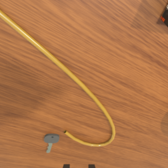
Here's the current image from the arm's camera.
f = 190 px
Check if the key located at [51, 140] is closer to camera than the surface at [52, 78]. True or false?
False

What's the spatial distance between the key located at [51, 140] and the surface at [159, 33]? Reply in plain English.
In the real scene, the key located at [51, 140] and the surface at [159, 33] are separated by 21.4 centimeters, point to point.

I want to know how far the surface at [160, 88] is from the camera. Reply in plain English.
The distance between the lens and the surface at [160, 88] is 24.0 centimeters.

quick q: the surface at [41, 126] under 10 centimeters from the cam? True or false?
False

